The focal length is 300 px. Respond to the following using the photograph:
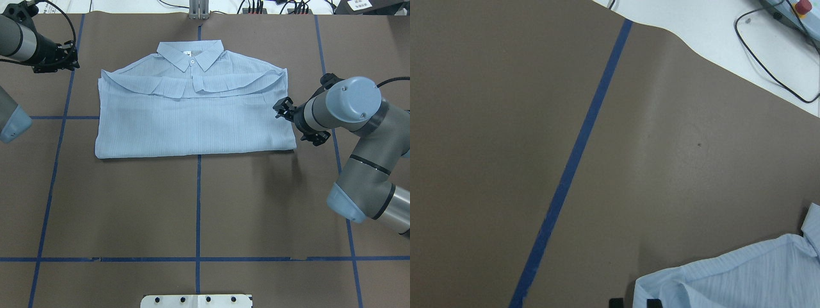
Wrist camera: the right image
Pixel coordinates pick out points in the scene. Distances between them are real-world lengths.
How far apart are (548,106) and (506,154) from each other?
0.061 metres

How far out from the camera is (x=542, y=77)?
290 mm

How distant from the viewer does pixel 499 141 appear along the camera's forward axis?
0.259m

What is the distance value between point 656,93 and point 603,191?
12.7 centimetres

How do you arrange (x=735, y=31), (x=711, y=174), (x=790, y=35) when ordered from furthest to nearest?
(x=790, y=35)
(x=735, y=31)
(x=711, y=174)

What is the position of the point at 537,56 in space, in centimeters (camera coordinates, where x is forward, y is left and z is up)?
(29.6, 7.7, 9.9)

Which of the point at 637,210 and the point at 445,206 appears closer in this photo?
the point at 445,206

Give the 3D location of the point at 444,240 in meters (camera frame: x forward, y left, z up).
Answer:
(0.224, 0.129, -0.064)

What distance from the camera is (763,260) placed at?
1.003 feet

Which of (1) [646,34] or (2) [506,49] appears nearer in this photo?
(2) [506,49]

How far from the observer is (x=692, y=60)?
36.0cm

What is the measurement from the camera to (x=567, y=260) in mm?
247

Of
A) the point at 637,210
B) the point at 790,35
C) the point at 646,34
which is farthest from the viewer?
the point at 790,35

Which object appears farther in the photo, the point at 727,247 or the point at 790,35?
the point at 790,35

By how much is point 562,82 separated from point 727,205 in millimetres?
211

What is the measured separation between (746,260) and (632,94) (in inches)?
8.11

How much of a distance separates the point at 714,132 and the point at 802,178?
0.421 feet

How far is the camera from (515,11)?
303 mm

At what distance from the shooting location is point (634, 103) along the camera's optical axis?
12.38 inches

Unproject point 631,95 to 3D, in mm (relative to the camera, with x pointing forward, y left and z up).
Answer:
(316, -16, 64)

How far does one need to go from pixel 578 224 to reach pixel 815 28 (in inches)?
24.75

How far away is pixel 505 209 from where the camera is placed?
244 mm

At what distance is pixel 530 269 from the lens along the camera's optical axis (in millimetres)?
236
